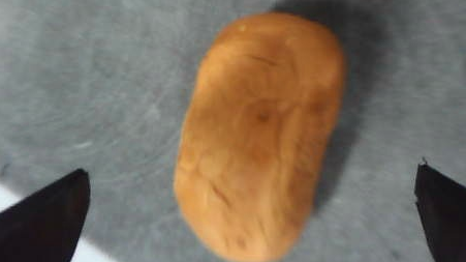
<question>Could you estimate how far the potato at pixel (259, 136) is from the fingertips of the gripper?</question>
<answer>about 24 mm</answer>
